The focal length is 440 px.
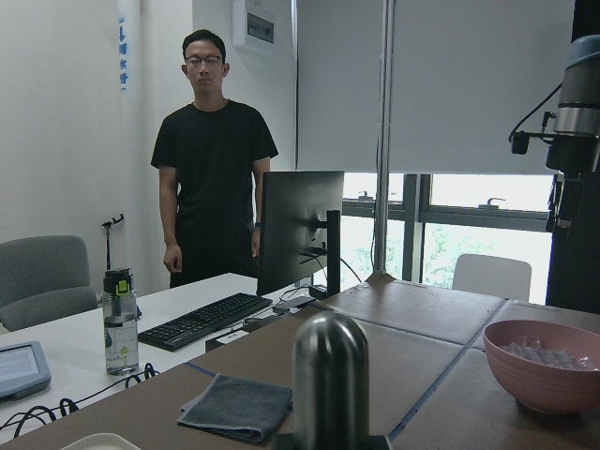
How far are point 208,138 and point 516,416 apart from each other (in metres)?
1.592

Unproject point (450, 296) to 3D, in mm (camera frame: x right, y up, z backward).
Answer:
(417, -192, -1212)

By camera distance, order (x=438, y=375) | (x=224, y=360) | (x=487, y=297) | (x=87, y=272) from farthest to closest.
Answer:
(x=87, y=272) > (x=487, y=297) > (x=224, y=360) > (x=438, y=375)

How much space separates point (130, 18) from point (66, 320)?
5.722ft

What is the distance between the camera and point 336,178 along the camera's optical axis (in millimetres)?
1436

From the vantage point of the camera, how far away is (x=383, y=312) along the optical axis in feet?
3.528

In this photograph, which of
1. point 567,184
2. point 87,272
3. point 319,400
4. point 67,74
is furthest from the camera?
point 67,74

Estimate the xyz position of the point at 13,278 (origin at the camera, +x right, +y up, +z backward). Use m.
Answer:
(-1.190, -0.214, -1.803)

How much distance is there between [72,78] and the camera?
8.036ft

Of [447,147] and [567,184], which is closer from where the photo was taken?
[567,184]

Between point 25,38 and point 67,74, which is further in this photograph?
point 67,74

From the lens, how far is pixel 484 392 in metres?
0.704

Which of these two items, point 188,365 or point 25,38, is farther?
point 25,38

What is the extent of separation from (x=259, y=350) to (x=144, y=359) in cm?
35.2

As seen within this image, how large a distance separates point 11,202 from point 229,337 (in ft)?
6.210

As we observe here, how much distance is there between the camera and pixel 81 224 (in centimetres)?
257.9

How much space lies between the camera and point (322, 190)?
1.346m

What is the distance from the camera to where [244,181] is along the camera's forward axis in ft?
6.471

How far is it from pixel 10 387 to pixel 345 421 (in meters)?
0.972

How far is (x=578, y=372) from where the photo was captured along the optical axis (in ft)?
1.883

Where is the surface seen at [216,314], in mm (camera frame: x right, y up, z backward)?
(-252, -260, -1301)

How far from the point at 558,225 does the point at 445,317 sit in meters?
0.438

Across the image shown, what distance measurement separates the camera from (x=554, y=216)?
733mm
